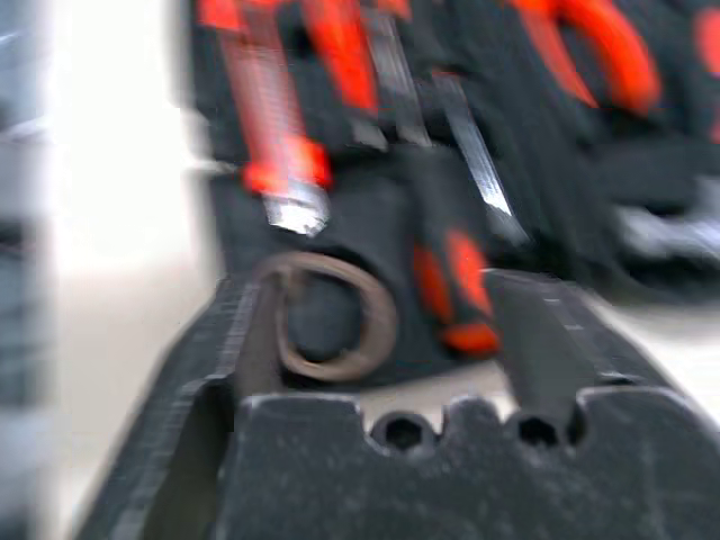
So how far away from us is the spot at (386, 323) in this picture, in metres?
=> 0.171
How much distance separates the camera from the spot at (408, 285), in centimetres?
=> 17.5
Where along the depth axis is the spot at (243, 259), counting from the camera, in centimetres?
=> 18.0
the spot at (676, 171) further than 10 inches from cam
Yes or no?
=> No
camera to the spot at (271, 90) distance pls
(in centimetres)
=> 20.7
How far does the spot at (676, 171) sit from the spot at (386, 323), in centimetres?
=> 13.7
